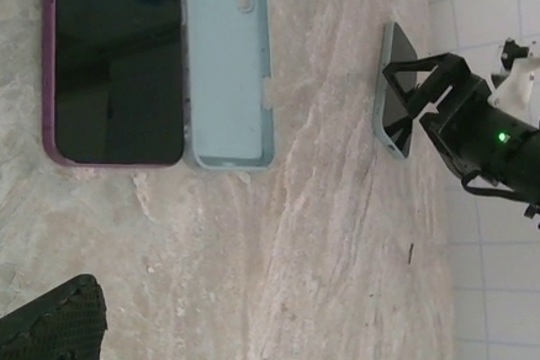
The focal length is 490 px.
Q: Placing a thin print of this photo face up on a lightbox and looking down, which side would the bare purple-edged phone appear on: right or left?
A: Left
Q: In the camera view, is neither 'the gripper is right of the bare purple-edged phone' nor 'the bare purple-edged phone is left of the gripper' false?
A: Yes
